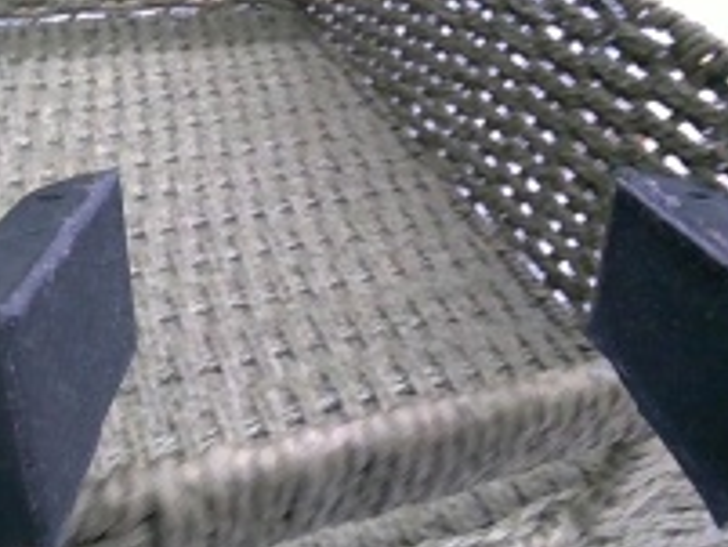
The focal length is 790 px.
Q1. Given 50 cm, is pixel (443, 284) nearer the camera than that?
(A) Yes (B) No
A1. A

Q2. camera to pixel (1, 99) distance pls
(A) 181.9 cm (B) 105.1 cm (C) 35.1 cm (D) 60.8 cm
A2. C

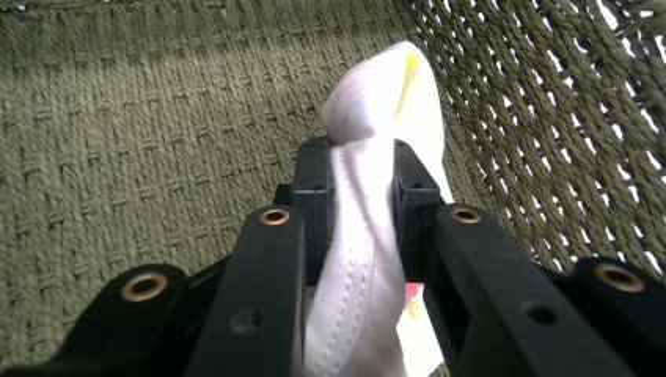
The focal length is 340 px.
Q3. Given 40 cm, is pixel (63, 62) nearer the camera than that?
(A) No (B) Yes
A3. B

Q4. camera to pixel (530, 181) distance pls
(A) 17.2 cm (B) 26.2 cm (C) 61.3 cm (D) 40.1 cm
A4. A

